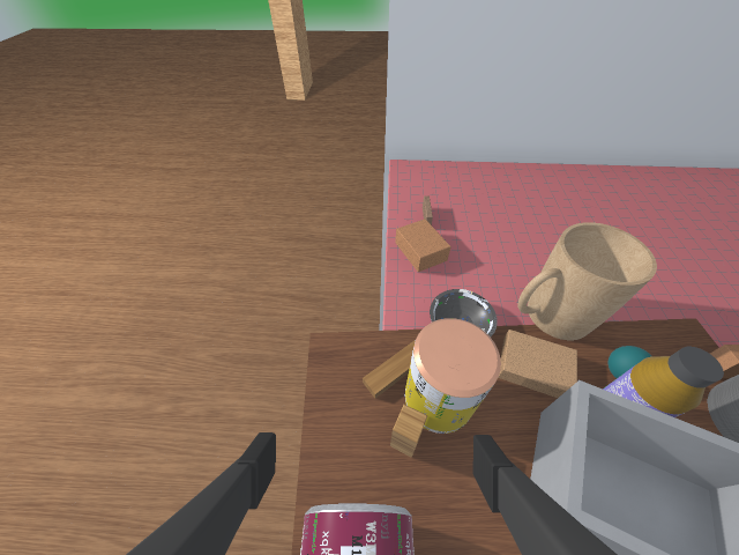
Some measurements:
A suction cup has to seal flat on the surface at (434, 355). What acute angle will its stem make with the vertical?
Approx. 0°

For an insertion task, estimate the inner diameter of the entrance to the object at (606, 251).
Approx. 8.4 centimeters

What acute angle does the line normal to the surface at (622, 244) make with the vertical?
Approx. 90°

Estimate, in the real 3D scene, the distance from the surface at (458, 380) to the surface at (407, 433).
Approx. 7.1 centimeters

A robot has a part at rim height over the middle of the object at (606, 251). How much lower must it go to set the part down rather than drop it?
Approx. 11.3 centimeters

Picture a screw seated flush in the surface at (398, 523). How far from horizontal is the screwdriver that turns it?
Approx. 43°

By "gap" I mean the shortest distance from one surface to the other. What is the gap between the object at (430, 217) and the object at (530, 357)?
Approx. 21.6 centimeters

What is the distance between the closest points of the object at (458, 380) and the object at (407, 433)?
Approx. 0.5 centimeters

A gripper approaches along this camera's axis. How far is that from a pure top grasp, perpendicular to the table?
Approx. 40°

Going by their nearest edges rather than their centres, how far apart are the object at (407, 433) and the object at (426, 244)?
Approx. 21.4 centimeters

